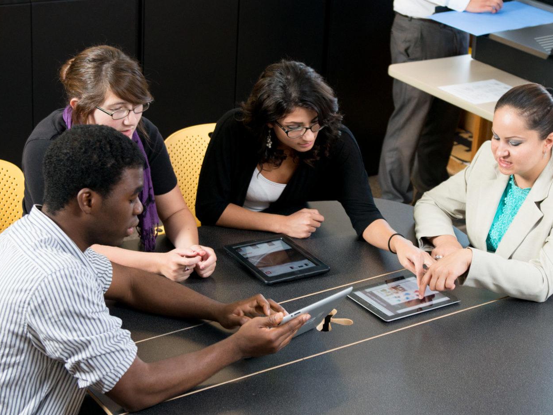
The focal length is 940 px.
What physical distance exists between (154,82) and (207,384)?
105 inches

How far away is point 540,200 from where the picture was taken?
2422mm

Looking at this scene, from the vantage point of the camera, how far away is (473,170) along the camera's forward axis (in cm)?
269

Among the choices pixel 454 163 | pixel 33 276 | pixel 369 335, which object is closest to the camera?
pixel 33 276

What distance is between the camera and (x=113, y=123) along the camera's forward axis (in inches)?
97.5

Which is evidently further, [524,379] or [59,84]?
[59,84]

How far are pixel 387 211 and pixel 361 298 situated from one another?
63 cm

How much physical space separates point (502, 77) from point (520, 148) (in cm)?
155

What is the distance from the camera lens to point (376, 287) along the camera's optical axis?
90.9 inches

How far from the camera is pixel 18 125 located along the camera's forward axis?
4.12 m

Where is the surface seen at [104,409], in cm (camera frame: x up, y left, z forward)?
(-40, 34, 188)

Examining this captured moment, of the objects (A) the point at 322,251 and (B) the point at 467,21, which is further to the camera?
(B) the point at 467,21

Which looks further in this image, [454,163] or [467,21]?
[454,163]

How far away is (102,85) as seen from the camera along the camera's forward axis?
2.46 metres

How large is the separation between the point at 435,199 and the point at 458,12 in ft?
4.52

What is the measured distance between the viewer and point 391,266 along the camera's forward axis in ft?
8.01

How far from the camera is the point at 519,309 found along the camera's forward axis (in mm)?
2219

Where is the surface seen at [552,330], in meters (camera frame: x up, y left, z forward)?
(-0.28, -0.63, 2.12)

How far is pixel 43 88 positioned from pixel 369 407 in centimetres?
273

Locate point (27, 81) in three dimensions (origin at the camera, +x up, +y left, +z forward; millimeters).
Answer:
(531, 1052, 4056)

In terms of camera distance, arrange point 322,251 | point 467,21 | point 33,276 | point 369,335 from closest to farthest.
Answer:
point 33,276, point 369,335, point 322,251, point 467,21

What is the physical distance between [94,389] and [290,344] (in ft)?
1.46

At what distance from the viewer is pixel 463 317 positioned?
2.18 metres
